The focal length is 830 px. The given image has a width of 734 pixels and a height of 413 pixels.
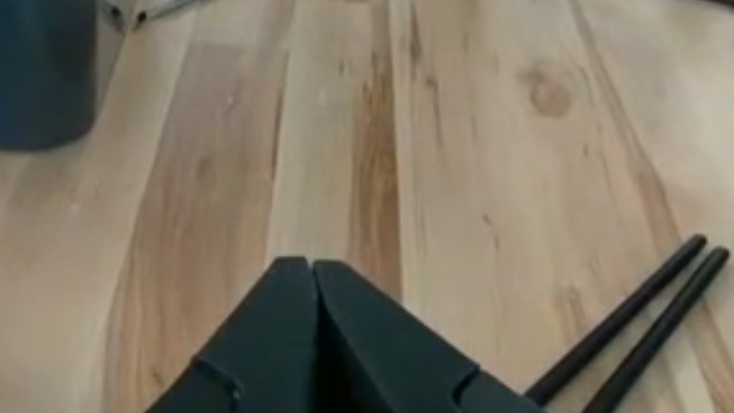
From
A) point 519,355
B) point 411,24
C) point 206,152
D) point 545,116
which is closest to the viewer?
point 519,355

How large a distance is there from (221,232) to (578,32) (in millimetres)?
216

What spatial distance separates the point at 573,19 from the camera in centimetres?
41.5

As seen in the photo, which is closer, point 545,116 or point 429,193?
point 429,193

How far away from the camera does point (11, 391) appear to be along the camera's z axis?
217 millimetres

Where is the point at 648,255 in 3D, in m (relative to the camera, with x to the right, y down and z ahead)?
(0.093, 0.016, 0.300)

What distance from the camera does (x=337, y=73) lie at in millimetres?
350

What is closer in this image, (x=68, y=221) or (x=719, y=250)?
(x=68, y=221)

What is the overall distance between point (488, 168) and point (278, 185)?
8.1cm

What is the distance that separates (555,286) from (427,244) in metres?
0.042

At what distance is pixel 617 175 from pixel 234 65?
156 mm

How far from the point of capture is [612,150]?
342 millimetres

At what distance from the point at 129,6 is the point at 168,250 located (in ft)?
0.443

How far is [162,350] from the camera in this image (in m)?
0.236

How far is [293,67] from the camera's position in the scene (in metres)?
0.348

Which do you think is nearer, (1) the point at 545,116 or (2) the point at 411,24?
(1) the point at 545,116

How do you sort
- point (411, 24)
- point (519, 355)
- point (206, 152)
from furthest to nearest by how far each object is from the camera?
point (411, 24) → point (206, 152) → point (519, 355)

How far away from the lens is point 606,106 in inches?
14.27

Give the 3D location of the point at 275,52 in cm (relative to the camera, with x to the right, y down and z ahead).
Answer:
(-4.0, -6.6, 35.4)

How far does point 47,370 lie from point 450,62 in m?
0.221

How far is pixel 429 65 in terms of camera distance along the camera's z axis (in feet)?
1.200

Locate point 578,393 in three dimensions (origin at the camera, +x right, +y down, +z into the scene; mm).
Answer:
(59, 53, 253)

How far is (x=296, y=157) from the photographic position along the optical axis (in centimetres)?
30.7
